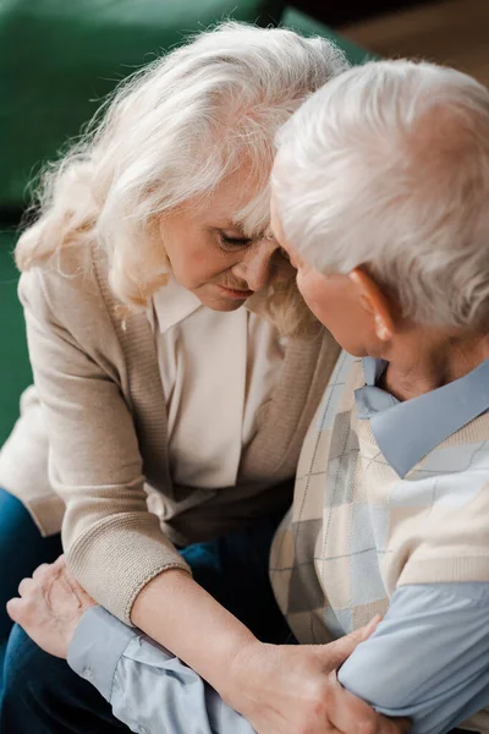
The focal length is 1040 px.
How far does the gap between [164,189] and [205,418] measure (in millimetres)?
440

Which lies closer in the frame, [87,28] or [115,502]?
[115,502]

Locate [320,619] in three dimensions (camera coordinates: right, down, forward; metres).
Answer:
(0.11, 0.36, 1.46)

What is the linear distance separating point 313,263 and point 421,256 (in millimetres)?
122

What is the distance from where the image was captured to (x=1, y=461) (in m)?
1.88

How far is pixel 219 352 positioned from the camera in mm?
1578

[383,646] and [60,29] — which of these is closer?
[383,646]

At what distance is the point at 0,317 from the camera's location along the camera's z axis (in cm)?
231

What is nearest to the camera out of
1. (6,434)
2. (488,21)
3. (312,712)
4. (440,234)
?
(440,234)

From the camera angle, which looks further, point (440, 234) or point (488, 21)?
point (488, 21)

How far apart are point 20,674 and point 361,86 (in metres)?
0.99

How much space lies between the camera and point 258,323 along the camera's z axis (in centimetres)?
157

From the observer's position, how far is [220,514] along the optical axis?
5.89 ft

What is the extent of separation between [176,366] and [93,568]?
0.33 m

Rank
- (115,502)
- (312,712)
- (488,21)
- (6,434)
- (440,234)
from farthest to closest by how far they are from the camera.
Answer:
(488,21) → (6,434) → (115,502) → (312,712) → (440,234)

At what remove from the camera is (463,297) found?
103cm

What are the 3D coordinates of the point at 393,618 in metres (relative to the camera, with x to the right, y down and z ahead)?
(0.16, 0.27, 1.11)

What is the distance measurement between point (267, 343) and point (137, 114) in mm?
408

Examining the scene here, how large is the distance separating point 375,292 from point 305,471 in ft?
1.63

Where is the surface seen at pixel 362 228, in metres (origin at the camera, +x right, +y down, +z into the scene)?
(0.12, -0.14, 1.01)

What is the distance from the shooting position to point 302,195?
105 cm

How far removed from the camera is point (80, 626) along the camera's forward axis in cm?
146

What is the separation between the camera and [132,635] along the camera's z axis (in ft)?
4.67
